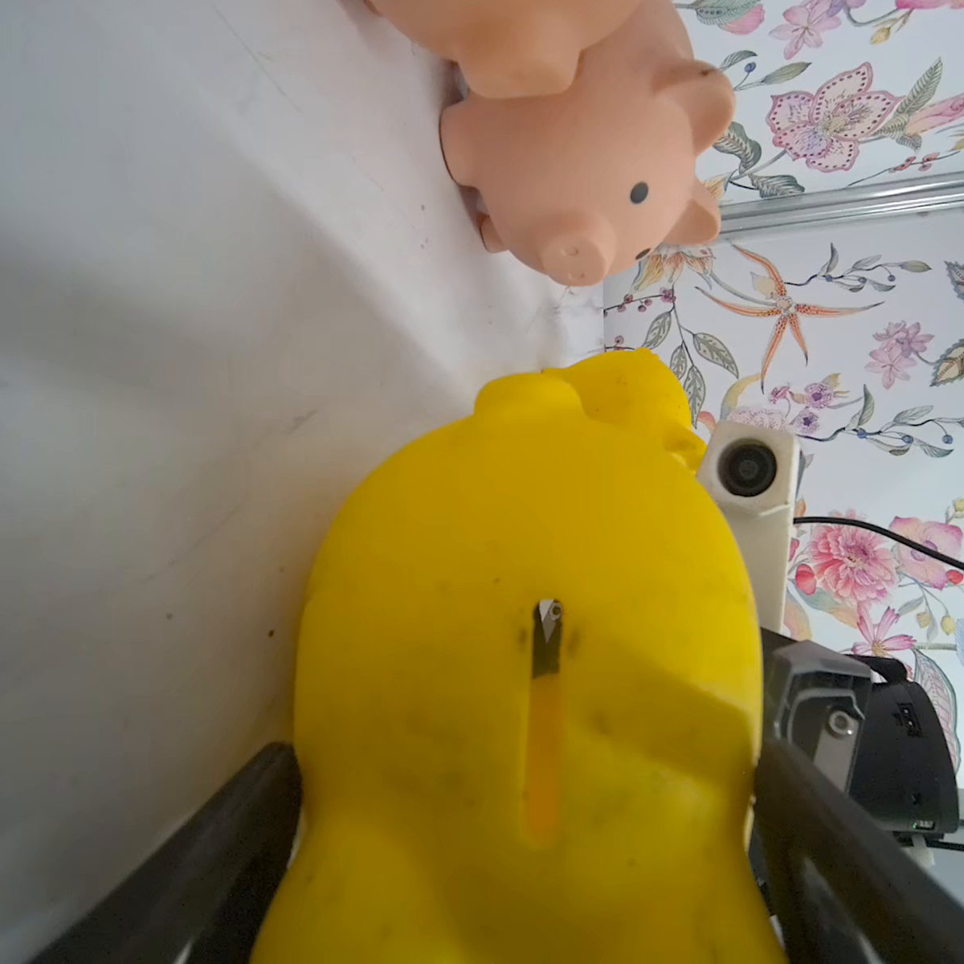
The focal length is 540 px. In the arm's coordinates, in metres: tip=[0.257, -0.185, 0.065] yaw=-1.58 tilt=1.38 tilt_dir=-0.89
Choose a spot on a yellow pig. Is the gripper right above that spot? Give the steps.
Yellow pig: pixel (516, 586)
Going straight down, the gripper lands at: (250, 752)
Error right in the image ≈ -0.017 m (as if seen from straight overhead; perspective puts the point's pixel right of the landing spot)
Error up in the image ≈ 0.031 m
Image right, in the arm's axes = (cos(yaw), sin(yaw)) = (cos(-1.58), sin(-1.58)) = (-0.009, -1.000)
Image up, in the arm's axes = (-sin(yaw), cos(yaw)) = (1.000, -0.009)
Move = error right × image right + error up × image up = -0.017 × (-0.009, -1.000) + 0.031 × (1.000, -0.009) = (0.031, 0.017) m
New position = tip + move = (0.257, -0.185) + (0.031, 0.017) = (0.288, -0.168) m
Length of the move = √(0.031² + 0.017²) = 0.035 m
Lined up (within 0.02 m)? 0.035 ≥ 0.02, so no
